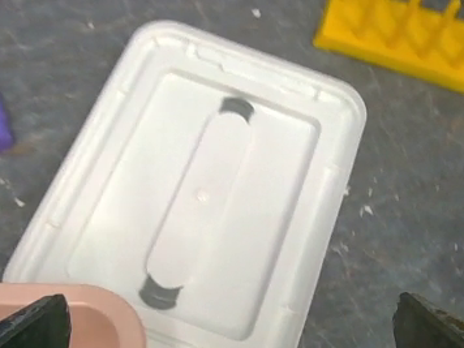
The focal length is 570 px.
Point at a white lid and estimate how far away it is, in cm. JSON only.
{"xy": [185, 218], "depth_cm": 45.4}
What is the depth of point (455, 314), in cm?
45.5
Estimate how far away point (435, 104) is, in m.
0.531
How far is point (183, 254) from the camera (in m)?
0.442
